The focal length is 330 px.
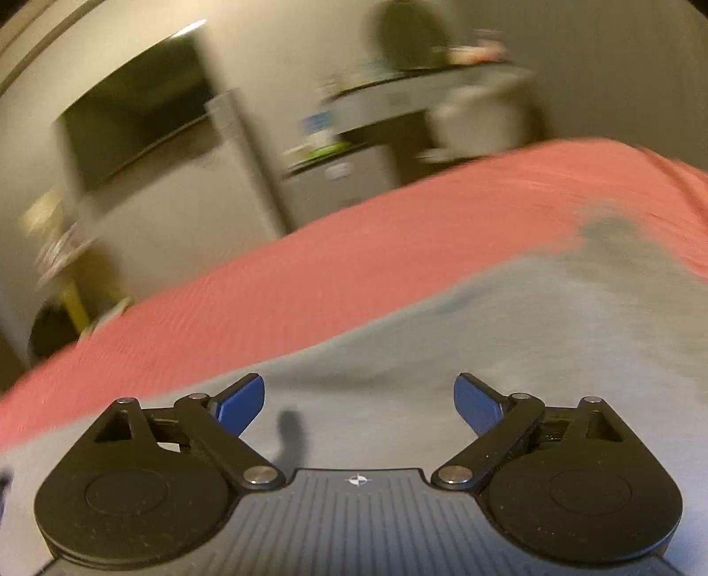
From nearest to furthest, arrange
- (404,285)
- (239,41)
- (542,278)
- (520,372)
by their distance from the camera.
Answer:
1. (520,372)
2. (542,278)
3. (404,285)
4. (239,41)

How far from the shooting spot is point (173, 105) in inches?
48.35

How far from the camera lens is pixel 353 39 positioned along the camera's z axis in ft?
4.08

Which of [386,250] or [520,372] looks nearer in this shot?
[520,372]

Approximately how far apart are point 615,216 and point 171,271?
1941 mm

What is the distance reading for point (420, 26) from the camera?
1236 mm

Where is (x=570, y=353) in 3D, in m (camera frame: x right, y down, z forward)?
(0.100, 0.024, 0.133)

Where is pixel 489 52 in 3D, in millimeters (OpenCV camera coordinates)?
(622, -1201, 1159)

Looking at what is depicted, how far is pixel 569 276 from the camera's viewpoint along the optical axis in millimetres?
174

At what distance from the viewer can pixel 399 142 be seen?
1.24m

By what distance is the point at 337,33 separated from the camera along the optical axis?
121.8cm

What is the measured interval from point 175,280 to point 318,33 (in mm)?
1537

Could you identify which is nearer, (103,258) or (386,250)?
(386,250)

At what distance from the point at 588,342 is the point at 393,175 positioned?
1258 millimetres

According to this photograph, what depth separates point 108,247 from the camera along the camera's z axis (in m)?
1.50

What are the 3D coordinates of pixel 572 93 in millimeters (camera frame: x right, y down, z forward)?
(797, -785, 858)

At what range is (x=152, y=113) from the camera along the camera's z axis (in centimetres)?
121.4

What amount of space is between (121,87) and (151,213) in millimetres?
756

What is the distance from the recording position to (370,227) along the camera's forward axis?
364 mm

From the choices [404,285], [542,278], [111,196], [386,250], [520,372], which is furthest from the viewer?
[111,196]

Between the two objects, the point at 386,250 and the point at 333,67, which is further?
the point at 333,67

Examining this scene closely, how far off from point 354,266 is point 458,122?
3.327 feet

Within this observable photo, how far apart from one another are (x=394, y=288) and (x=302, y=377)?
99 mm
